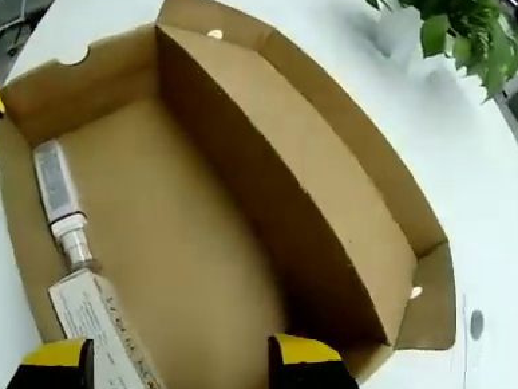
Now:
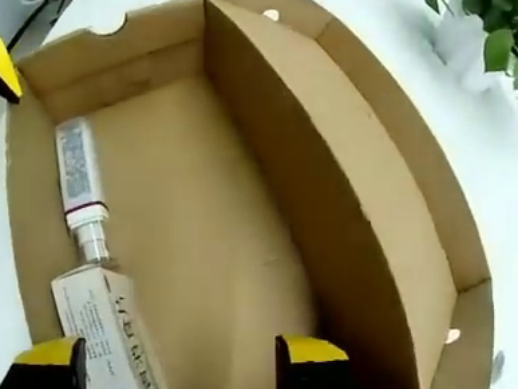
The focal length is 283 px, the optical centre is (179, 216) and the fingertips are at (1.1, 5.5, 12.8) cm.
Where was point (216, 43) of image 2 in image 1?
[168, 67]
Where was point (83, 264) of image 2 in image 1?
[74, 270]
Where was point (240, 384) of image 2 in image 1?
[223, 366]
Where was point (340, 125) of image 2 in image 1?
[281, 126]
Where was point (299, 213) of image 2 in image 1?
[257, 209]
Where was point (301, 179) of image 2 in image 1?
[255, 177]
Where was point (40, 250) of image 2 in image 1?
[33, 256]
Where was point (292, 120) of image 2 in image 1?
[239, 127]
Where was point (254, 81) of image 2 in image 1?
[204, 97]
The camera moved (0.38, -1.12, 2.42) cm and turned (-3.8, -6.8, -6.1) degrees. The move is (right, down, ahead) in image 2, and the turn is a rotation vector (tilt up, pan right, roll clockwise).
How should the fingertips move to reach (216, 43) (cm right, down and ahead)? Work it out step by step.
In image 1: (168, 67)
Lens distortion: too large to triangulate
Depth by eye ≈ 18.6 cm
Right of the camera ≈ 2.8 cm
Down from the camera ≈ -13.2 cm
From the fingertips = (right, down, depth) - fingertips = (2.8, -13.2, 18.6) - (1.1, 5.5, 12.8) = (1.7, -18.7, 5.8) cm
Between the fingers? no
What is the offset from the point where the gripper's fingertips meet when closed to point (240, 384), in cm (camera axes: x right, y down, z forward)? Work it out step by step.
In image 1: (223, 366)
Lens distortion: too large to triangulate
Depth by eye ≈ 16.0 cm
Right of the camera ≈ 4.0 cm
Down from the camera ≈ 11.1 cm
From the fingertips = (right, down, depth) - fingertips = (4.0, 11.1, 16.0) - (1.1, 5.5, 12.8) = (2.9, 5.6, 3.2) cm
Between the fingers? no
